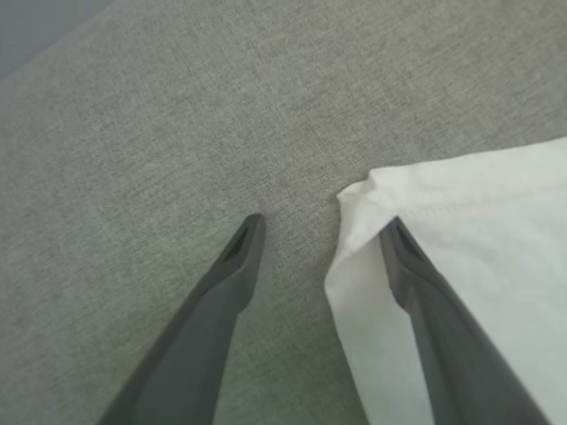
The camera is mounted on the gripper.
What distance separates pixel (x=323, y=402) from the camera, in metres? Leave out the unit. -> 0.095
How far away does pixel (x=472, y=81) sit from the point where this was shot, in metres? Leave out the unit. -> 0.096
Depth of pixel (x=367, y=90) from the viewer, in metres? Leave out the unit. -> 0.101
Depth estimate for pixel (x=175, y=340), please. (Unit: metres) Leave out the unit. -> 0.064
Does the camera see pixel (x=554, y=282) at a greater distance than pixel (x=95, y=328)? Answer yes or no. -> No.
